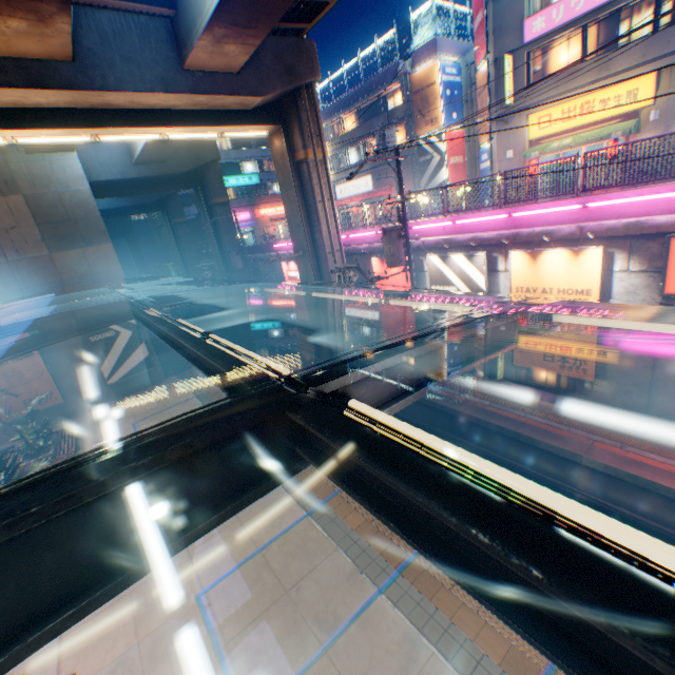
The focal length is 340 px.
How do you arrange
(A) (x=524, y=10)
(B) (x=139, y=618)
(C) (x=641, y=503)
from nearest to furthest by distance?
(B) (x=139, y=618), (C) (x=641, y=503), (A) (x=524, y=10)

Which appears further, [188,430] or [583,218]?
[583,218]

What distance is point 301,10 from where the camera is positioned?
13.3 meters

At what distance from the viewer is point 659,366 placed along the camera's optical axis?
10.1 metres

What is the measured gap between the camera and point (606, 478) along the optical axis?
9.73 meters

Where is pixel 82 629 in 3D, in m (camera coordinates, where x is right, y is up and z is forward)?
(-6.02, -6.89, 7.98)

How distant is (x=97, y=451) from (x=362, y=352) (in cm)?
147

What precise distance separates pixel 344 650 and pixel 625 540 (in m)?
8.01

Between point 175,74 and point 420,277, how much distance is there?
1234cm

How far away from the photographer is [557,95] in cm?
1830

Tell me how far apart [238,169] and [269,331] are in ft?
95.5

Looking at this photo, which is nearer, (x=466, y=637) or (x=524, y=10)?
(x=466, y=637)

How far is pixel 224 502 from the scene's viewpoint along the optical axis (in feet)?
5.24

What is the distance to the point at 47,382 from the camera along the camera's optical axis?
1844cm

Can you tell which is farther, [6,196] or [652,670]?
[6,196]

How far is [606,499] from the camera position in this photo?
31.7ft

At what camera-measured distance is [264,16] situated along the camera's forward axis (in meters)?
10.1

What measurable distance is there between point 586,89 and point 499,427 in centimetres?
1817

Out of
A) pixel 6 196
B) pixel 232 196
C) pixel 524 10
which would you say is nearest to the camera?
pixel 6 196

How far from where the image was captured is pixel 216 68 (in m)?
12.5

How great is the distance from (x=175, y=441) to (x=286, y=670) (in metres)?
7.82

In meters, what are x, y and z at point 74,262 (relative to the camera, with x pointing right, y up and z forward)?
(-14.81, 4.25, 19.00)

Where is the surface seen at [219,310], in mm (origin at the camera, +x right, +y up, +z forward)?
(-14743, 3372, 42312)
